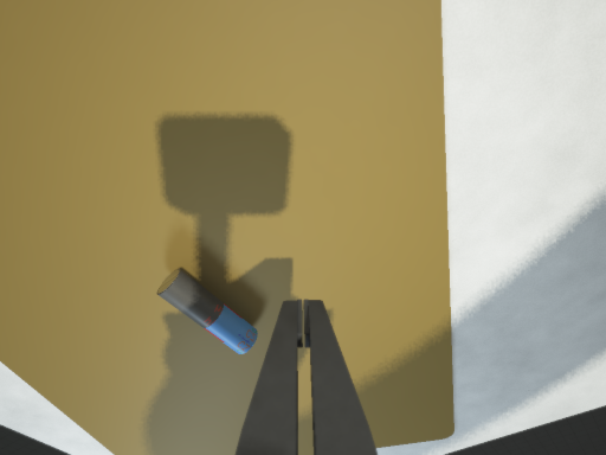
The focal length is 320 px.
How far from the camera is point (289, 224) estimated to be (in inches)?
6.70

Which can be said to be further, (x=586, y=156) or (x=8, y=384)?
(x=8, y=384)

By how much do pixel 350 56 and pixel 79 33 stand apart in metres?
0.107

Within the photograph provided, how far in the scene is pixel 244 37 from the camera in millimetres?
125

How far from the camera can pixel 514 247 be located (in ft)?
0.593

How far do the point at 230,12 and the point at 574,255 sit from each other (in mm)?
219

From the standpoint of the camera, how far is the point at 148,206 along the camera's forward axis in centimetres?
16.4

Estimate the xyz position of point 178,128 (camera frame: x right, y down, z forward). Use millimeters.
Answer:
(-57, -45, 143)

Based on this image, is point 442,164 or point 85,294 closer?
point 442,164

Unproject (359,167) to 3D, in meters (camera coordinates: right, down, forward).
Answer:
(0.027, -0.029, 0.154)

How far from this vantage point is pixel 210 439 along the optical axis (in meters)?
0.289

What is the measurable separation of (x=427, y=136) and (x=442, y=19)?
0.045 meters

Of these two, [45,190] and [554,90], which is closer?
[554,90]

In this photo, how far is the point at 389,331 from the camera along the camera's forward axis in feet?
0.705

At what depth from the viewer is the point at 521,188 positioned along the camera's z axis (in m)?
0.162

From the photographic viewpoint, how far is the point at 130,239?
0.175m

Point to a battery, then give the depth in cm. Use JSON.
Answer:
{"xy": [207, 311], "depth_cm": 18.2}

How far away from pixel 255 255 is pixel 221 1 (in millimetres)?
118
